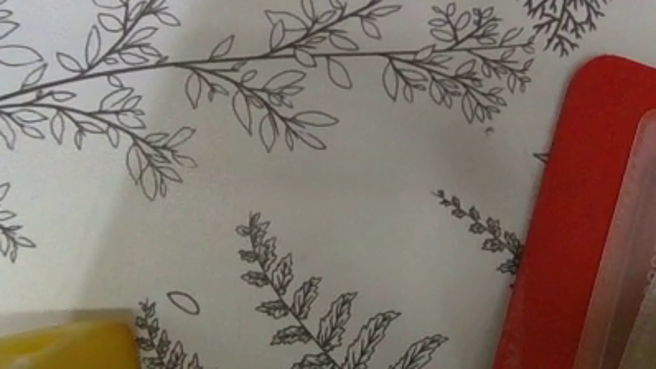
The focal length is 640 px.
Q: For a straight-on approach to the red card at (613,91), what lateral and vertical repositioning does the gripper need first? Reply in plain English.
A: Slide 3.2 cm to the right and 2.9 cm up.
Q: Approach-axis distance from fingertips to the red card, please. Reply in plain English.
A: I'd say 2.0 cm.
